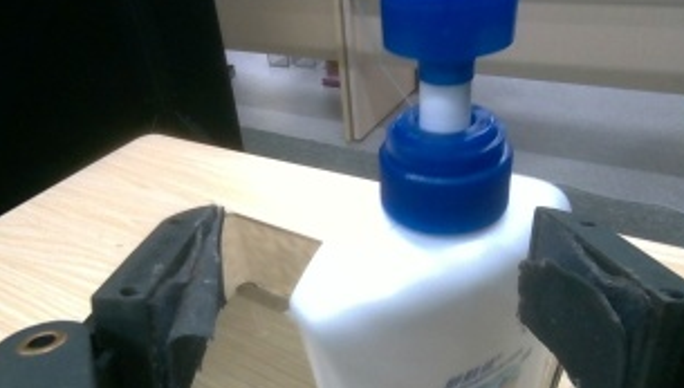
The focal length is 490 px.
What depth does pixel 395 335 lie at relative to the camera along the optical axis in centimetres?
13.3

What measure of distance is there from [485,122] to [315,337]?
2.95 inches

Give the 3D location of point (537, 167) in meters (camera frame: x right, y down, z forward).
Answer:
(0.678, -0.093, 1.713)

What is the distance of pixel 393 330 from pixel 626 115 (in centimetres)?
216.7

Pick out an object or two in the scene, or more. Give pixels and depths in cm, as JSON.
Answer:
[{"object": "white pump bottle", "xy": [424, 315], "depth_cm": 13.3}]

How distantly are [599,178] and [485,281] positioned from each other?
170.4 centimetres

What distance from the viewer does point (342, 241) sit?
145mm

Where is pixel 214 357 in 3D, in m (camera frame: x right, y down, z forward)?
(-0.097, 0.124, 0.363)

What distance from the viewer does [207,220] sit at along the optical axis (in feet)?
0.299

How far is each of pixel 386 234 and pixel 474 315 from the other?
3.3 centimetres

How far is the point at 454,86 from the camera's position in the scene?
4.82 inches

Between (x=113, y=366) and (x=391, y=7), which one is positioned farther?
(x=391, y=7)

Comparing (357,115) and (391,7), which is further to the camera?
(357,115)

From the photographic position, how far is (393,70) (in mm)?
2027

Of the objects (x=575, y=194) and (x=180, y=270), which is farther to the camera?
(x=575, y=194)

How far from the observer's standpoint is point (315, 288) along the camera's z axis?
0.137 metres

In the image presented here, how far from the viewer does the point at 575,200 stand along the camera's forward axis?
5.077 feet

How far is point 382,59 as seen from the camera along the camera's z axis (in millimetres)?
1737
